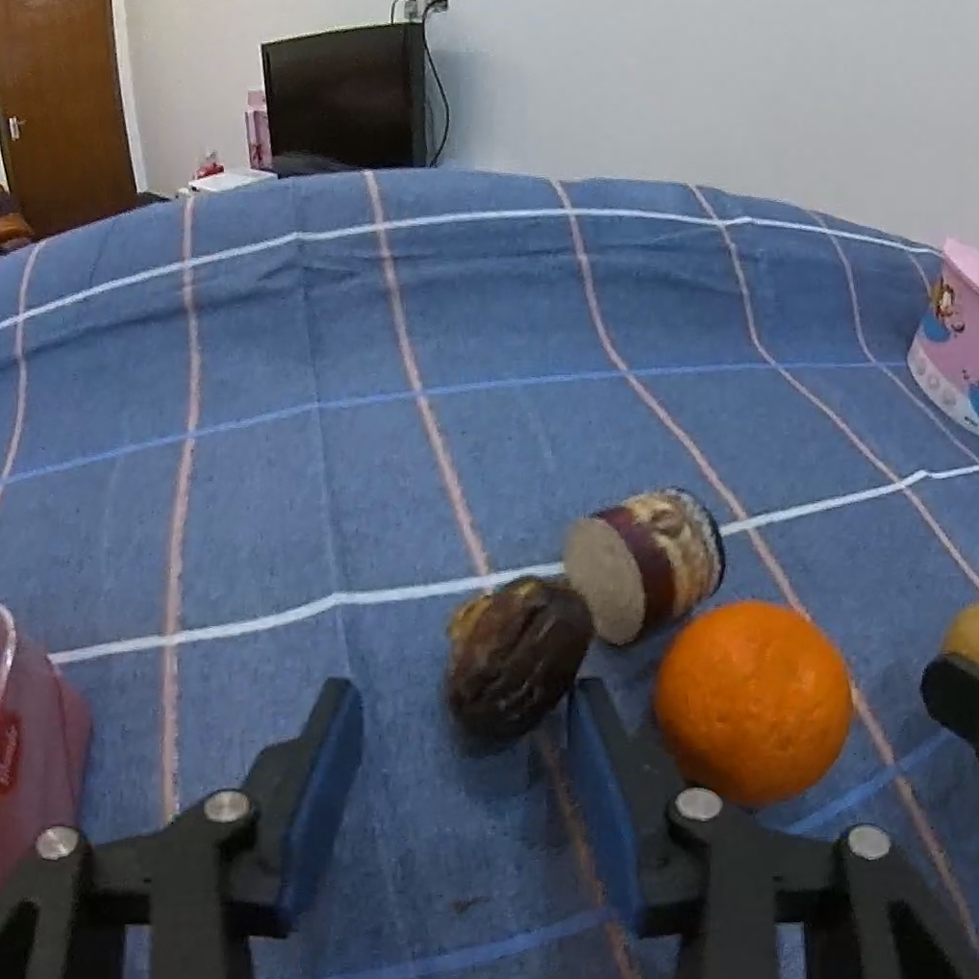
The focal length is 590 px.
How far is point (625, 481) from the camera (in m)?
0.19
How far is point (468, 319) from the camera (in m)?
0.24
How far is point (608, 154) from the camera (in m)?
1.01
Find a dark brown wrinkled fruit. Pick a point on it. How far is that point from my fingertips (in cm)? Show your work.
Where the fingertips would meet: at (463, 698), depth ≈ 13.1 cm
Dark brown wrinkled fruit: at (520, 640), depth ≈ 10.7 cm
Forward = object depth − fingertip depth = 10.7 − 13.1 = -2.4 cm
Right of the fingertips ≈ 1.1 cm
Down from the fingertips ≈ -1.7 cm
Distance = √(forward² + right² + down²) = √((-2.4)² + 1.1² + (-1.7)²) = 3.1 cm
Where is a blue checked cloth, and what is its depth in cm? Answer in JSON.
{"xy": [232, 445], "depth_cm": 19.7}
